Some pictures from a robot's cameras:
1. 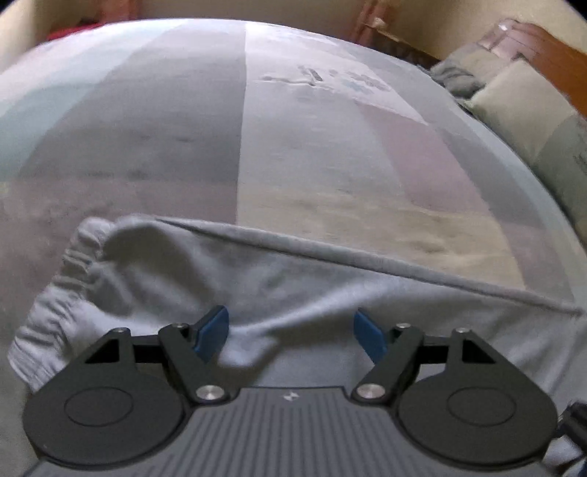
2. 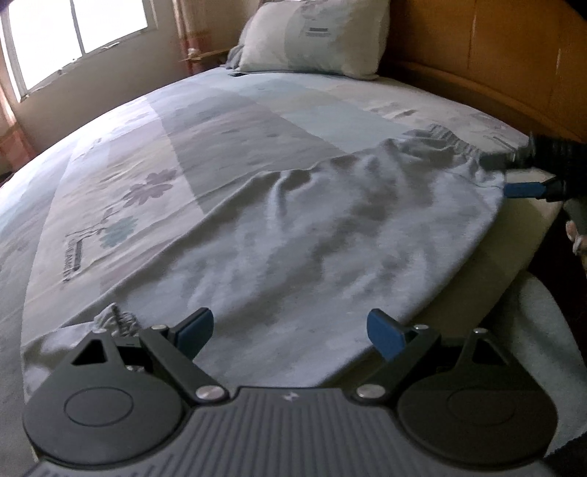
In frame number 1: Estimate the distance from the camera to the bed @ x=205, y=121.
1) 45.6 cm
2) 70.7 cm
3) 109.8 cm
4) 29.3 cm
4)
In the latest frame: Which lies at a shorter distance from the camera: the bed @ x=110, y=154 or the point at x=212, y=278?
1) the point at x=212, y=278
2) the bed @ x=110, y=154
1)
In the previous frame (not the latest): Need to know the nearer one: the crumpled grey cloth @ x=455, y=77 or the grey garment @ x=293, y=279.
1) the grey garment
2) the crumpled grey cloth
1)
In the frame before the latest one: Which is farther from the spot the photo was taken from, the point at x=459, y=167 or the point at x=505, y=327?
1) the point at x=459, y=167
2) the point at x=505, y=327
1)
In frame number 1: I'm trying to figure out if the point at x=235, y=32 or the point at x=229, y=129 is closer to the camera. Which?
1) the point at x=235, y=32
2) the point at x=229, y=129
2)
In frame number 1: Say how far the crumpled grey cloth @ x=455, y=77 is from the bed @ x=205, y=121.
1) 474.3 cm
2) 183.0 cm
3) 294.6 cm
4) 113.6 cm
4)
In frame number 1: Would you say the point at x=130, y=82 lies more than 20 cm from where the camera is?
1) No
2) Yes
2)
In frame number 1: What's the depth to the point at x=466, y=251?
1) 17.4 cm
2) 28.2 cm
2)
